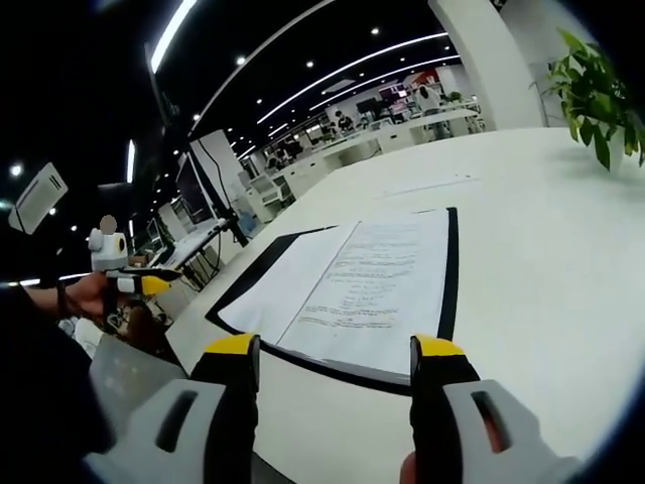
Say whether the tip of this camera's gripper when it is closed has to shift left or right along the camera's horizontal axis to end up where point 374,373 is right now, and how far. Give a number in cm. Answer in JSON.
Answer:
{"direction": "right", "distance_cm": 3.6}

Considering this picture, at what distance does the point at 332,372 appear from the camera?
0.640 feet

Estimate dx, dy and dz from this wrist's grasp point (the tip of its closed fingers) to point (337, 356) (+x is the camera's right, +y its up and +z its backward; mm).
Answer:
(3, -48, -70)

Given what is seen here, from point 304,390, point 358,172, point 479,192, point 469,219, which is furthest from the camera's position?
point 358,172

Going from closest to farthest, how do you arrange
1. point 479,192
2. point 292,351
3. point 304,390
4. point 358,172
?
point 304,390
point 292,351
point 479,192
point 358,172

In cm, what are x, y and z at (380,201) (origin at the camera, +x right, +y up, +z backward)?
(12.5, 11.5, -51.5)

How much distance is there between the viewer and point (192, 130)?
334.0cm

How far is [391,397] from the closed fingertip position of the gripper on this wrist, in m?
0.087

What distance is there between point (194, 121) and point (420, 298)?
15.715 ft

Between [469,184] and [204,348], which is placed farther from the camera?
[469,184]

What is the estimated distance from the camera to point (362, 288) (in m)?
0.273

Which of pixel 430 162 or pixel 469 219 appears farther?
pixel 430 162

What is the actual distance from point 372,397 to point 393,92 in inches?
214.55

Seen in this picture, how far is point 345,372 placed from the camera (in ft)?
0.621

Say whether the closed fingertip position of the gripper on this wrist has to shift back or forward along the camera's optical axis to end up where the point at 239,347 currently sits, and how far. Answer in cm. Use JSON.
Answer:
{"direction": "back", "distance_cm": 3.7}

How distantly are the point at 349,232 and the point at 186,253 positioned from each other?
0.480 metres

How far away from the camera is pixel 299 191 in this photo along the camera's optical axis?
2982 mm

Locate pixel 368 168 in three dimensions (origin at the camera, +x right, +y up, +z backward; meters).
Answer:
(0.167, 0.345, -0.887)

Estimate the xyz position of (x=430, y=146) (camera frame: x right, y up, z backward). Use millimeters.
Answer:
(449, 449, -803)

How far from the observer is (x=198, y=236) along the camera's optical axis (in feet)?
2.039

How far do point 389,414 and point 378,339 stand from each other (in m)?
0.078

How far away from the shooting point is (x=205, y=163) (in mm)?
3780

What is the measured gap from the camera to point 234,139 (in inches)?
182.60

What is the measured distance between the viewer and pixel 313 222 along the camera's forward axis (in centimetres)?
60.0

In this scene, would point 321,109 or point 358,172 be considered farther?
point 321,109

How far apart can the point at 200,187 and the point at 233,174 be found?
425.5 centimetres

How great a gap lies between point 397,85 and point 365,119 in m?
1.340
